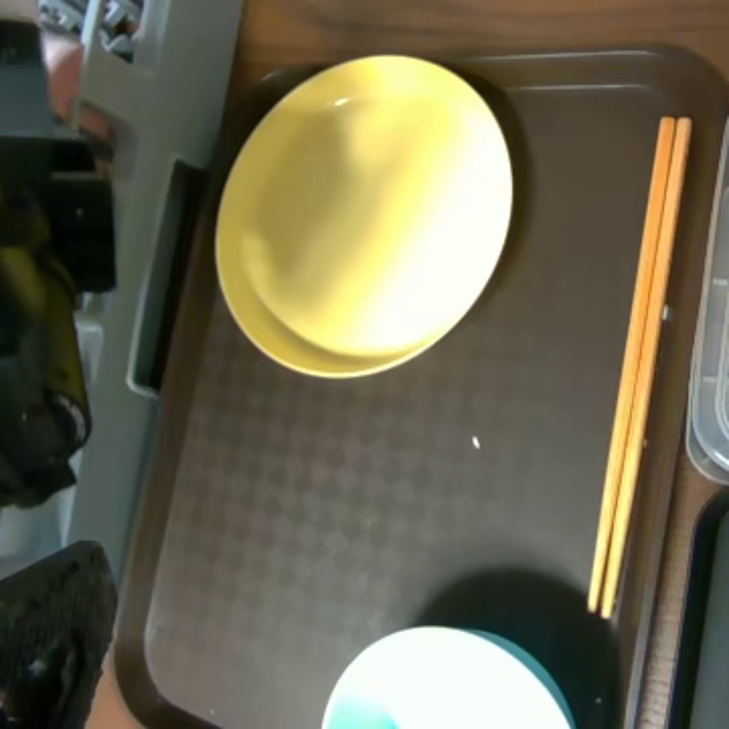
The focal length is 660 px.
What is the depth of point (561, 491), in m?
0.318
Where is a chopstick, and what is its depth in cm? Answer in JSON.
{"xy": [663, 209], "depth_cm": 31.7}
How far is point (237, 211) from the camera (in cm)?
40.2
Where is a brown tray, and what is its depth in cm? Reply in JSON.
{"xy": [369, 507], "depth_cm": 35.7}
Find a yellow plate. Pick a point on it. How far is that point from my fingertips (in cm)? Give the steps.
Where the fingertips would meet: pixel (428, 602), depth ≈ 9.5 cm
Yellow plate: pixel (365, 209), depth ≈ 38.5 cm
Ahead = object depth - fingertip depth = 38.5 - 9.5 = 29.0 cm
Right of the fingertips ≈ -3.7 cm
Down from the fingertips ≈ -12.4 cm
Straight-line distance = sqrt(ahead^2 + right^2 + down^2) = sqrt(29.0^2 + (-3.7)^2 + (-12.4)^2) = 31.8 cm
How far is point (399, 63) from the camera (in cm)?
36.9
